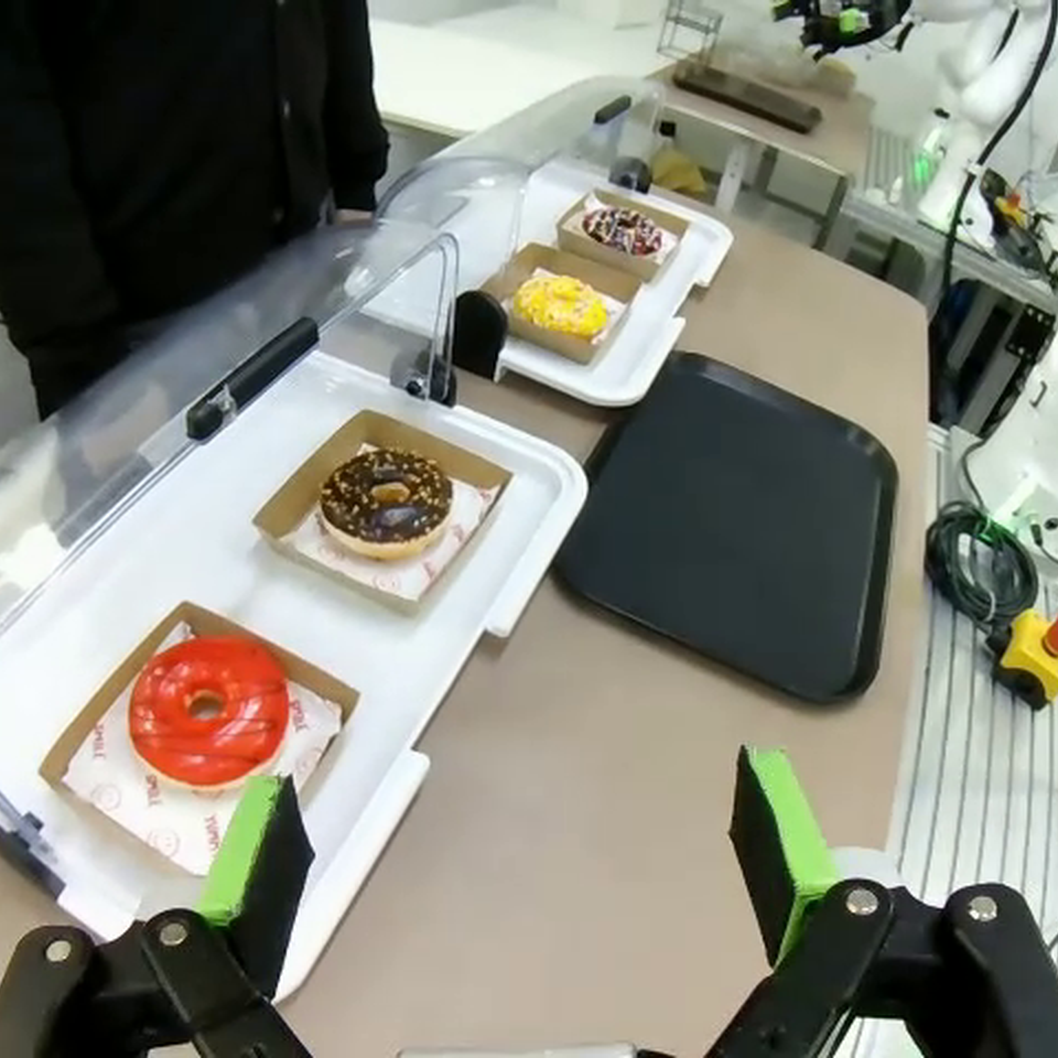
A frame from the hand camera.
compared to the red donut located at [212, 695], the dark sprinkled donut located at [389, 497] is more to the right in this shot.
If the robot picked up the yellow donut located at [554, 303], it would carry it to the small brown cardboard tray located at [285, 512] by moving it to the left in the frame.
If the red donut located at [212, 695] were picked up and set down at the black tray located at [735, 523], it would have traveled across the image to the right.
the yellow donut located at [554, 303] is the destination; in depth from the camera, the red donut located at [212, 695] goes farther
Toward the small brown cardboard tray located at [285, 512], the red donut located at [212, 695] must move in the image in this vertical direction: up.
The vertical direction in the picture that takes the yellow donut located at [554, 303] to the dark sprinkled donut located at [389, 497] is down.
